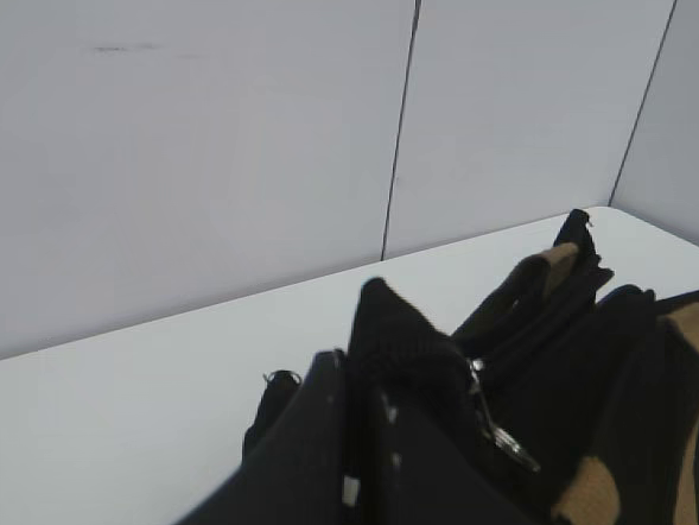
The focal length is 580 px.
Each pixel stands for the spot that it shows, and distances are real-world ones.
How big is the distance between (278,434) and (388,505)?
0.074ft

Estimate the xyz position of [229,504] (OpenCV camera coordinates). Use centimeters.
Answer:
(-1.4, 2.8, 6.9)

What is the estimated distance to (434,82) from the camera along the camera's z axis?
1.979 ft

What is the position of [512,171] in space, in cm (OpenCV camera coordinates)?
(20.9, -11.7, 74.7)

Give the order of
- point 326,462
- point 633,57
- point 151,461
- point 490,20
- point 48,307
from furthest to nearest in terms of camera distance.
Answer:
point 633,57 → point 490,20 → point 48,307 → point 151,461 → point 326,462

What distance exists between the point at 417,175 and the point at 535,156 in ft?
0.65

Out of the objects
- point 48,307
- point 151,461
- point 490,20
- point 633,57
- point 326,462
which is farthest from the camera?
point 633,57

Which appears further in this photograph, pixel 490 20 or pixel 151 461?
pixel 490 20

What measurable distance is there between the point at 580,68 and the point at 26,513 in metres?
0.72

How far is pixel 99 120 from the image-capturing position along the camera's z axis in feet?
1.44

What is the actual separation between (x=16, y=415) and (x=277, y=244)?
0.876 ft

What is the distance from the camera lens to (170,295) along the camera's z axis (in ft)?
1.80

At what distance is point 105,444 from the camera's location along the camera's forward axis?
0.41 metres

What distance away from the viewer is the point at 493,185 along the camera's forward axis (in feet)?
2.43

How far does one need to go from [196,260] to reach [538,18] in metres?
0.45

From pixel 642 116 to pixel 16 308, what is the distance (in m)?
0.82

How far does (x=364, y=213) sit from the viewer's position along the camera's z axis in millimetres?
636

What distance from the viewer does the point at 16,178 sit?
0.43m

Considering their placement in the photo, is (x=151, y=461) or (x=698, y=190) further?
(x=698, y=190)

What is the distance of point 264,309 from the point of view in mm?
565

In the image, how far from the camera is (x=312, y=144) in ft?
1.82

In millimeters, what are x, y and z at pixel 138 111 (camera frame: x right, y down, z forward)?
(-164, -118, 450)
